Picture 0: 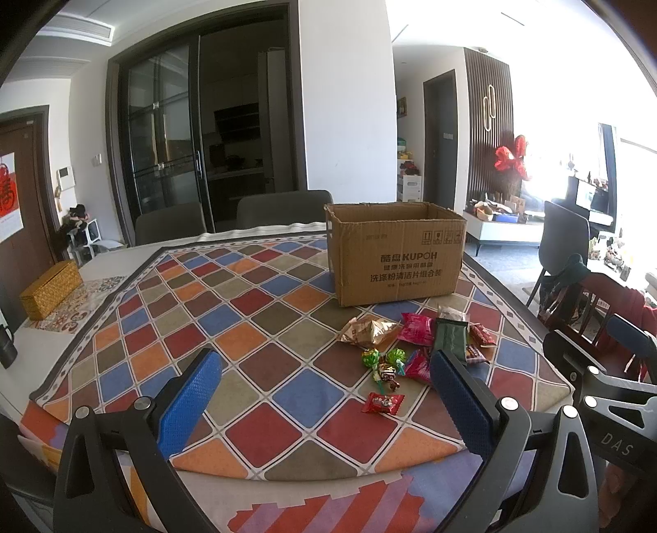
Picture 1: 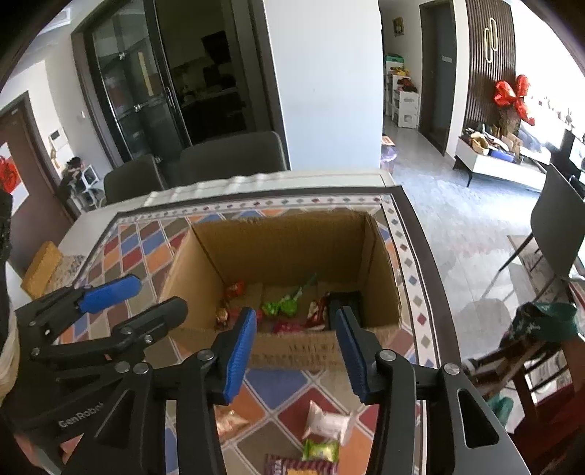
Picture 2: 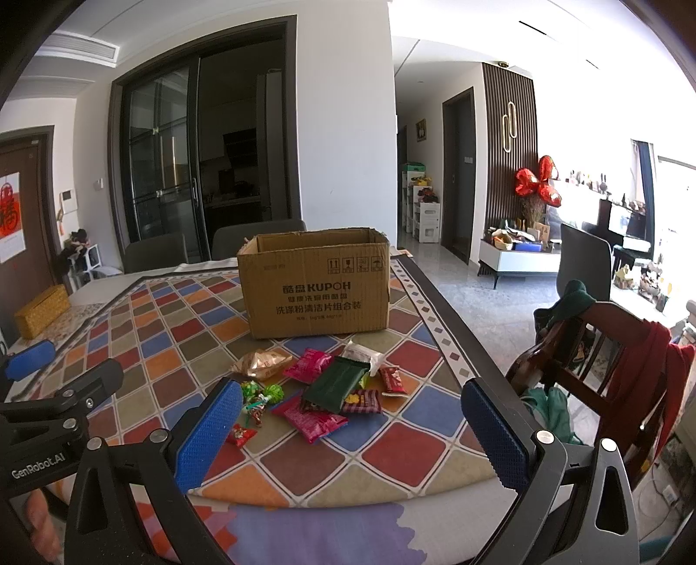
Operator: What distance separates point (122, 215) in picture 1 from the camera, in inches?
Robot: 25.6 inches.
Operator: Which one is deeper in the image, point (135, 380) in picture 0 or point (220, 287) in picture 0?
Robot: Point (220, 287) in picture 0.
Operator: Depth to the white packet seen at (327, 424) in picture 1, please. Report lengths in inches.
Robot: 8.1 inches.
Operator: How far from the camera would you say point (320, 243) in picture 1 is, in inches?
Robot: 11.5 inches.
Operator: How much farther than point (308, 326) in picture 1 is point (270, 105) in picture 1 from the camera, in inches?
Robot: 32.1 inches.
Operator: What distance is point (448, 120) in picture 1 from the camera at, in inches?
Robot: 73.9 inches.
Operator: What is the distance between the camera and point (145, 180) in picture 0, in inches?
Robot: 59.2 inches.
